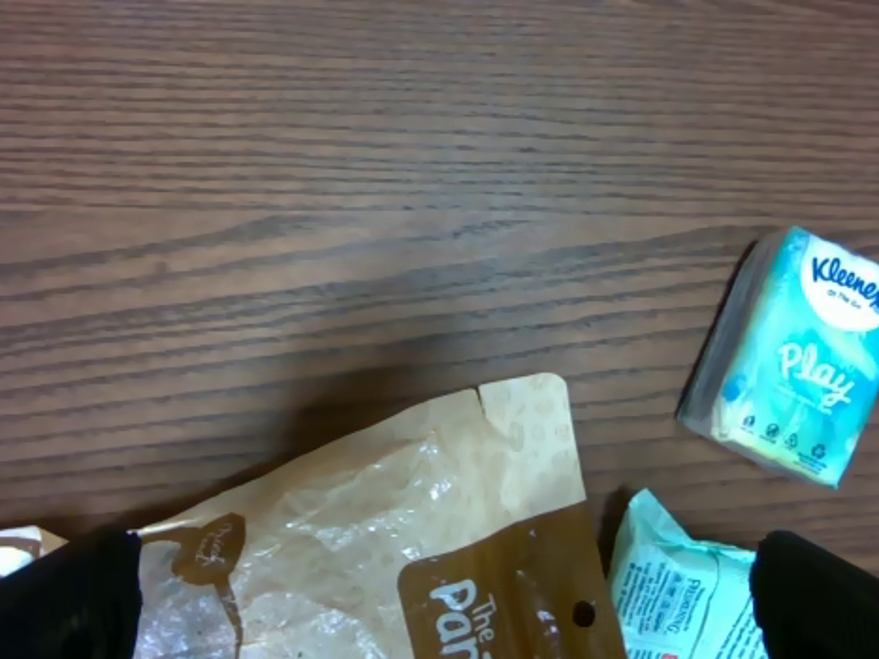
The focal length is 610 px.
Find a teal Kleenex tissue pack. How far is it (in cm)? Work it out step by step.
Location: (800, 358)
Edges: (751, 457), (843, 249)
Apparent span = √((843 − 751)² + (457 − 249)²) = 227 px
True span ≈ 7.4 cm
Distance = focal length × true span / apparent span = 610 × 7.4 / 227 = 19.9 cm
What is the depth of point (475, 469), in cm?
18.3
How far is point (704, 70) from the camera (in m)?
0.222
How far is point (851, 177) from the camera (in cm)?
22.5
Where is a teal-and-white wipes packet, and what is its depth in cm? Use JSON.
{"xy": [674, 603], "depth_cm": 19.2}
